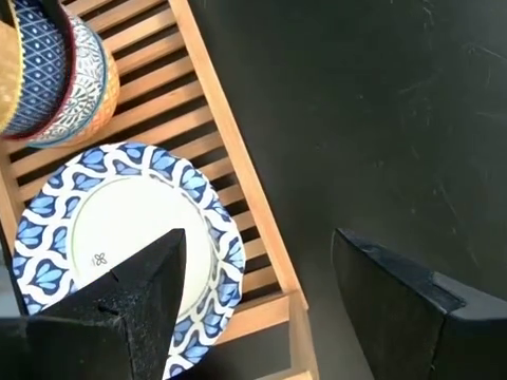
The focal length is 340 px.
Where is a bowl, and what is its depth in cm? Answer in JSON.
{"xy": [87, 91], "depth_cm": 26.5}
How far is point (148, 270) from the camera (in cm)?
7.5
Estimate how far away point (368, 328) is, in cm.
8.5
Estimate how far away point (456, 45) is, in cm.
29.8
